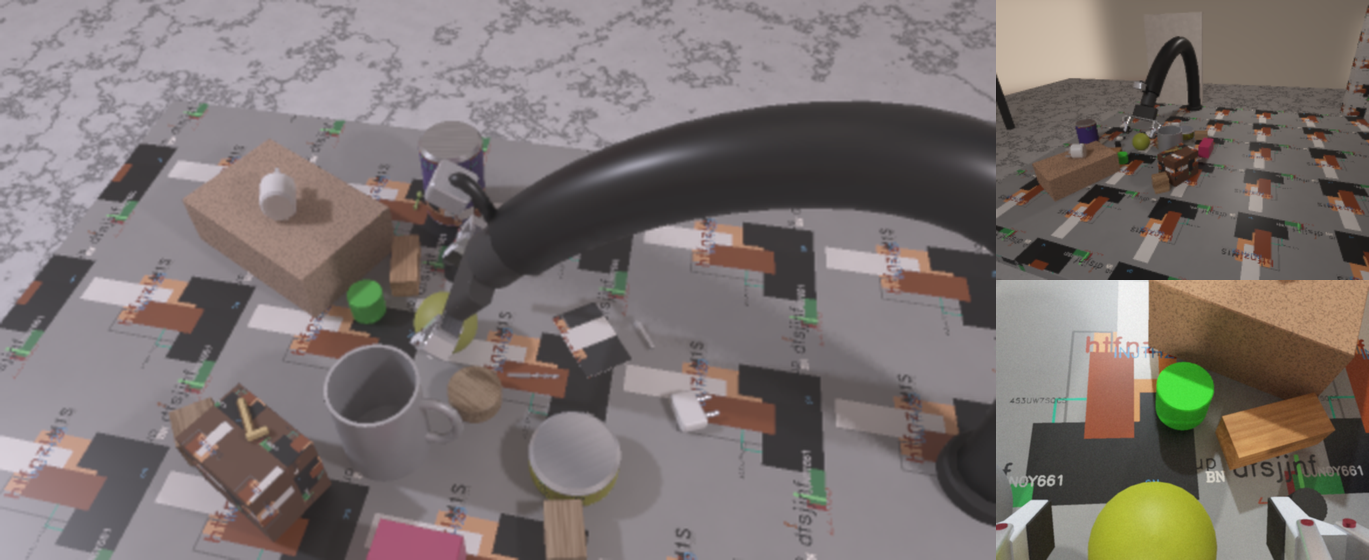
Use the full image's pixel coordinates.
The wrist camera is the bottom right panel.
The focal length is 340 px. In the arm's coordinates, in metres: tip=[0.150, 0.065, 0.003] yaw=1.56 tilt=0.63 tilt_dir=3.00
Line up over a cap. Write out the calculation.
Cap: at (1310, 503)
Going straight down, the gripper lands at: (1160, 522)
Error right in the image: about 0.089 m
Error up in the image: about 0.016 m
Image right, in the arm's axes = (cos(yaw), sin(yaw)) = (cos(1.56), sin(1.56)) = (0.011, 1.000)
Image up, in the arm's axes = (-sin(yaw), cos(yaw)) = (-1.000, 0.011)
Move = error right * image right + error up * image up = 0.089 * (0.011, 1.000) + 0.016 * (-1.000, 0.011) = (-0.015, 0.089) m
Goal = tip + move = (0.150, 0.065) + (-0.015, 0.089) = (0.135, 0.154) m
Length of the move = sqrt((-0.015)^2 + 0.089^2) = 0.090 m
Lined up to begin with (within 0.02 m)? 0.090 >= 0.02, so no
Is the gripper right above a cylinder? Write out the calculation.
Cylinder: at (1183, 395)
Going straight down, the gripper lands at: (1160, 522)
Error right in the image: about 0.015 m
Error up in the image: about 0.085 m
Image right, in the arm's axes = (cos(yaw), sin(yaw)) = (cos(1.56), sin(1.56)) = (0.011, 1.000)
Image up, in the arm's axes = (-sin(yaw), cos(yaw)) = (-1.000, 0.011)
Move = error right * image right + error up * image up = 0.015 * (0.011, 1.000) + 0.085 * (-1.000, 0.011) = (-0.085, 0.016) m
Goal = tip + move = (0.150, 0.065) + (-0.085, 0.016) = (0.065, 0.081) m
Length of the move = sqrt((-0.085)^2 + 0.016^2) = 0.086 m
Lined up (within 0.02 m)? 0.086 >= 0.02, so no
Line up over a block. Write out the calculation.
Block: at (1273, 430)
Going straight down, the gripper lands at: (1160, 522)
Error right in the image: about 0.074 m
Error up in the image: about 0.065 m
Image right, in the arm's axes = (cos(yaw), sin(yaw)) = (cos(1.56), sin(1.56)) = (0.011, 1.000)
Image up, in the arm's axes = (-sin(yaw), cos(yaw)) = (-1.000, 0.011)
Move = error right * image right + error up * image up = 0.074 * (0.011, 1.000) + 0.065 * (-1.000, 0.011) = (-0.064, 0.075) m
Goal = tip + move = (0.150, 0.065) + (-0.064, 0.075) = (0.086, 0.140) m
Length of the move = sqrt((-0.064)^2 + 0.075^2) = 0.099 m
Lined up to begin with (within 0.02 m)? 0.099 >= 0.02, so no
